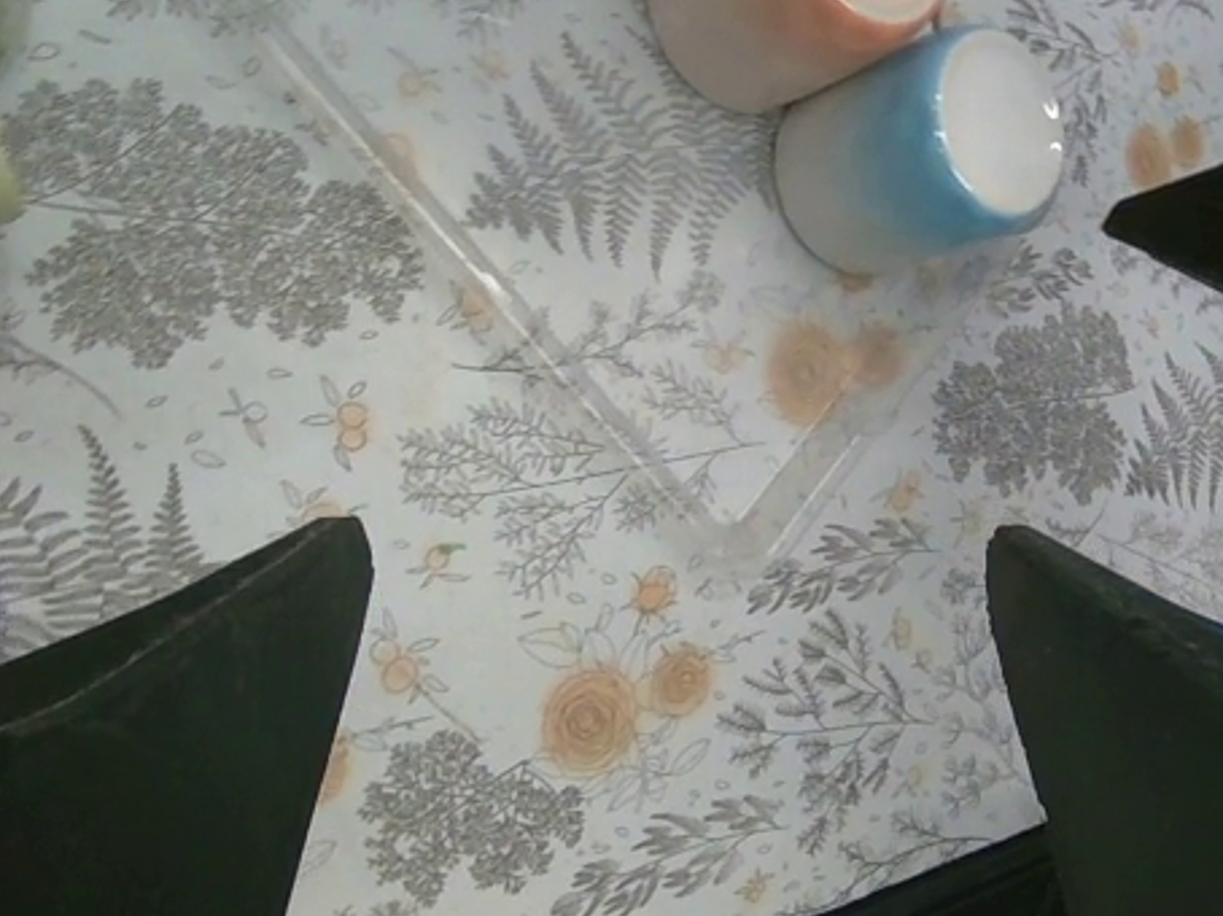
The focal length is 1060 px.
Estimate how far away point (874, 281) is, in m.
0.49
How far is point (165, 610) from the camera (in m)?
0.10
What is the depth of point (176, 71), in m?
0.34
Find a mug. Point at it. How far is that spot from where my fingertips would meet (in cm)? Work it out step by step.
Where the fingertips would meet: pixel (675, 547), depth ≈ 14.9 cm
Mug: pixel (930, 154), depth ≈ 38.9 cm
Ahead = object depth - fingertip depth = 38.9 - 14.9 = 24.0 cm
Right of the fingertips ≈ 9.2 cm
Down from the fingertips ≈ -11.5 cm
Total distance = sqrt(ahead^2 + right^2 + down^2) = sqrt(24.0^2 + 9.2^2 + (-11.5)^2) = 28.2 cm
